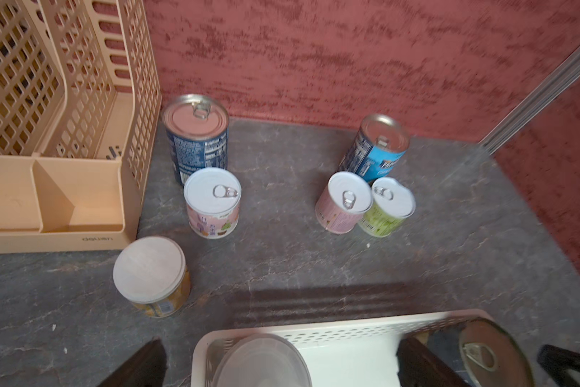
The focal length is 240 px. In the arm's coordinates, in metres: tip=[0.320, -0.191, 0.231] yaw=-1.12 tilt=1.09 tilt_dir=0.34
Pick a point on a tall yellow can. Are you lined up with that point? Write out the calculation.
Tall yellow can: pixel (260, 380)
Where the gripper would land if it went straight down: (255, 368)
Gap right in the image ≈ 0.004 m
Gap up in the image ≈ -0.006 m
Image right, in the arm's axes = (cos(yaw), sin(yaw)) = (cos(-1.12), sin(-1.12)) = (0.436, -0.900)
Image up, in the arm's axes = (-sin(yaw), cos(yaw)) = (0.900, 0.436)
Move = gap right × image right + gap up × image up = 0.004 × (0.436, -0.900) + (-0.006) × (0.900, 0.436) = (-0.004, -0.006) m
Goal = tip + move = (0.320, -0.191) + (-0.004, -0.006) = (0.316, -0.197) m
Length of the move = √((-0.004)² + (-0.006)²) = 0.007 m
Lined up (within 0.02 m)? 0.007 < 0.02, so yes
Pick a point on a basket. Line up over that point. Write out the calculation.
Basket: pixel (349, 323)
Where the gripper would land if it went straight down: (255, 368)
Gap right in the image ≈ 0.107 m
Gap up in the image ≈ 0.045 m
Image right, in the arm's axes = (cos(yaw), sin(yaw)) = (cos(-1.12), sin(-1.12)) = (0.436, -0.900)
Image up, in the arm's axes = (-sin(yaw), cos(yaw)) = (0.900, 0.436)
Move = gap right × image right + gap up × image up = 0.107 × (0.436, -0.900) + 0.045 × (0.900, 0.436) = (0.087, -0.077) m
Goal = tip + move = (0.320, -0.191) + (0.087, -0.077) = (0.407, -0.268) m
Length of the move = √(0.087² + (-0.077)²) = 0.116 m
Lined up to begin with (within 0.02 m)? 0.116 ≥ 0.02, so no
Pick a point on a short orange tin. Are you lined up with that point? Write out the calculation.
Short orange tin: pixel (151, 275)
Where the gripper would land if it went straight down: (255, 368)
Gap right in the image ≈ -0.100 m
Gap up in the image ≈ 0.078 m
Image right, in the arm's axes = (cos(yaw), sin(yaw)) = (cos(-1.12), sin(-1.12)) = (0.436, -0.900)
Image up, in the arm's axes = (-sin(yaw), cos(yaw)) = (0.900, 0.436)
Move = gap right × image right + gap up × image up = -0.100 × (0.436, -0.900) + 0.078 × (0.900, 0.436) = (0.027, 0.124) m
Goal = tip + move = (0.320, -0.191) + (0.027, 0.124) = (0.347, -0.067) m
Length of the move = √(0.027² + 0.124²) = 0.127 m
Lined up (within 0.02 m)? 0.127 ≥ 0.02, so no
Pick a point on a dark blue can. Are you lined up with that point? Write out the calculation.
Dark blue can: pixel (197, 141)
Where the gripper would land if it went straight down: (255, 368)
Gap right in the image ≈ -0.083 m
Gap up in the image ≈ 0.232 m
Image right, in the arm's axes = (cos(yaw), sin(yaw)) = (cos(-1.12), sin(-1.12)) = (0.436, -0.900)
Image up, in the arm's axes = (-sin(yaw), cos(yaw)) = (0.900, 0.436)
Move = gap right × image right + gap up × image up = -0.083 × (0.436, -0.900) + 0.232 × (0.900, 0.436) = (0.173, 0.176) m
Goal = tip + move = (0.320, -0.191) + (0.173, 0.176) = (0.493, -0.015) m
Length of the move = √(0.173² + 0.176²) = 0.247 m
Lined up (within 0.02 m)? 0.247 ≥ 0.02, so no
